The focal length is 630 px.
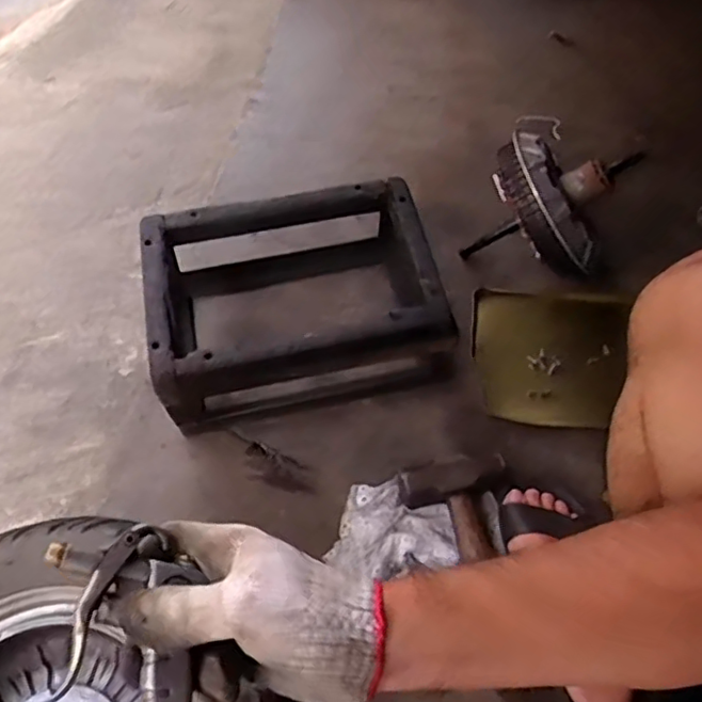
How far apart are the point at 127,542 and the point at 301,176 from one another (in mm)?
882

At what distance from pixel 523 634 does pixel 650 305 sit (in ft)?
0.75

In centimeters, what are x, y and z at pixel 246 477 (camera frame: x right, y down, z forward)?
(-13.1, 15.9, 79.3)

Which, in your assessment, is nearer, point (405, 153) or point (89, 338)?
point (89, 338)

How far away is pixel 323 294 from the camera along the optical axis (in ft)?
3.16

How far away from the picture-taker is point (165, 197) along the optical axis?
1.12 metres

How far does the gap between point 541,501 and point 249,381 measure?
0.38m

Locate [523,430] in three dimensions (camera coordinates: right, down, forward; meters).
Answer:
(0.229, 0.105, 0.835)

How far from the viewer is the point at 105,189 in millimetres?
1166

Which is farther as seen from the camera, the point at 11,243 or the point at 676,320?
the point at 11,243

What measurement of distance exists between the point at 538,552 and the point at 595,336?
667 mm

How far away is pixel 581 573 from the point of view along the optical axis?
0.32 metres

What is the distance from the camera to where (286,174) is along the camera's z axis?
109.8 centimetres

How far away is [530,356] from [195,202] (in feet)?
2.06

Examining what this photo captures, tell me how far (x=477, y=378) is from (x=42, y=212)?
2.806 ft

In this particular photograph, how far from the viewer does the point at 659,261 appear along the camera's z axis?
988mm

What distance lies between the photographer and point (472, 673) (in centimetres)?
31.4

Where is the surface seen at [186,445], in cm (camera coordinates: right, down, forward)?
(-21.7, 12.4, 82.8)

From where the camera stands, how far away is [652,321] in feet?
1.35

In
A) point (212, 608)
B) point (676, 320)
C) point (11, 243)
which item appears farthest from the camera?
point (11, 243)

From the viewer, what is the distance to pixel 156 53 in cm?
147.3

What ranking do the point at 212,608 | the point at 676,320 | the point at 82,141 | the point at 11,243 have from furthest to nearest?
the point at 82,141
the point at 11,243
the point at 676,320
the point at 212,608

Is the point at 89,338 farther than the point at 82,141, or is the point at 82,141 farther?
the point at 82,141
